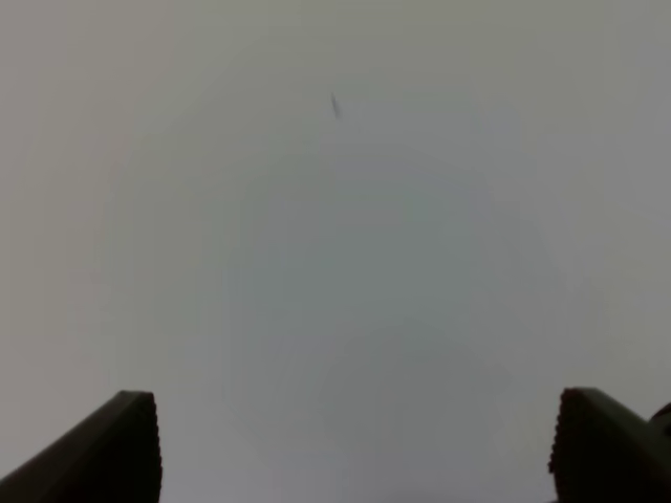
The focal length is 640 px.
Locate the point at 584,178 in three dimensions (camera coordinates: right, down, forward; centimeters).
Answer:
(12.0, -3.4, 30.8)

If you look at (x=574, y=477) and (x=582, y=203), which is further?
(x=582, y=203)

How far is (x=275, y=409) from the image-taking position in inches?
12.02

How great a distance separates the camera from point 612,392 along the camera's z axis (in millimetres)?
295

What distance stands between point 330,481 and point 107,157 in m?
0.195

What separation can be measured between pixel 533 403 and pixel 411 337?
0.206ft

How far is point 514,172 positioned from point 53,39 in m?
0.249

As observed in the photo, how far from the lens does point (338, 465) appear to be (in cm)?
30.0

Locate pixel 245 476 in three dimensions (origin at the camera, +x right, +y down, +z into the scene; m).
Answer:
(-0.042, 0.107, 0.303)

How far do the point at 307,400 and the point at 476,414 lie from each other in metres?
0.079

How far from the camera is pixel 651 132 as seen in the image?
0.308m

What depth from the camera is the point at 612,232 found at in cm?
30.4

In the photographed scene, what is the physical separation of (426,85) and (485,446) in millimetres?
176

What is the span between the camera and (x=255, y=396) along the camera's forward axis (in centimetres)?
30.7

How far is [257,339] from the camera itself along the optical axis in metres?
0.310

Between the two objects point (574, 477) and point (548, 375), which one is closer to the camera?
point (574, 477)

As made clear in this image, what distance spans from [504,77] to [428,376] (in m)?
0.152

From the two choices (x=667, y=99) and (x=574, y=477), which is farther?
(x=667, y=99)

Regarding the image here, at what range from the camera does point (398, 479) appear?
297 millimetres

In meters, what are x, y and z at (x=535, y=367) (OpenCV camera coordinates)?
(0.093, 0.055, 0.299)

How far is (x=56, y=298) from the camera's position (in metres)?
0.322
